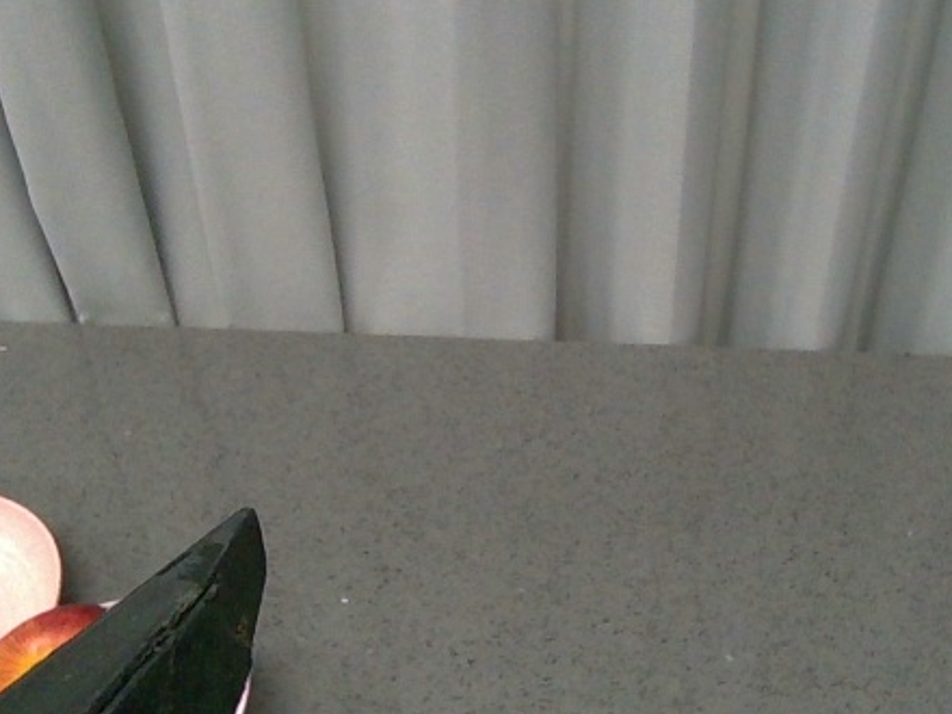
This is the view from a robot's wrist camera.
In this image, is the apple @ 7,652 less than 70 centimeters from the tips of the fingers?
Yes
